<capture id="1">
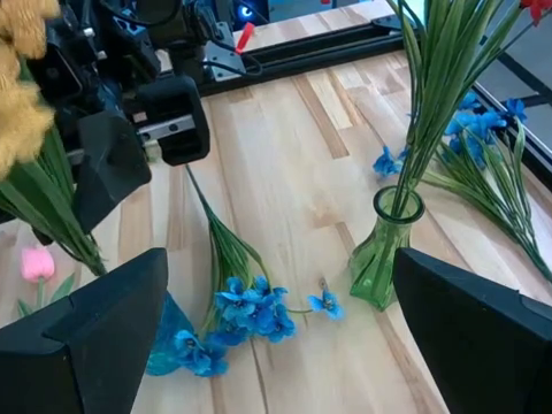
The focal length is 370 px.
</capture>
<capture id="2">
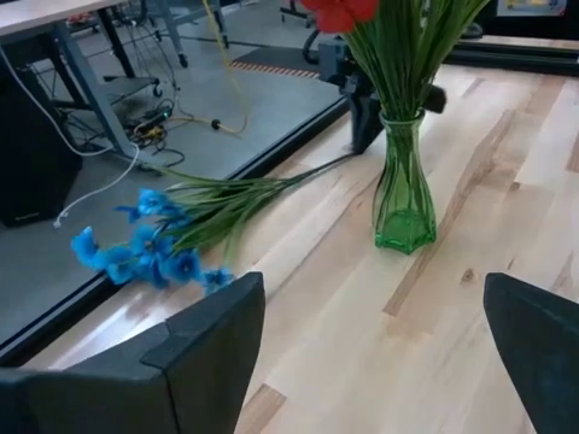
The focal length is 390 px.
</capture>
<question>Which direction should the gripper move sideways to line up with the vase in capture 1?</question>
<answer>Left</answer>
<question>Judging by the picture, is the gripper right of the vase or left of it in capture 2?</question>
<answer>Left</answer>
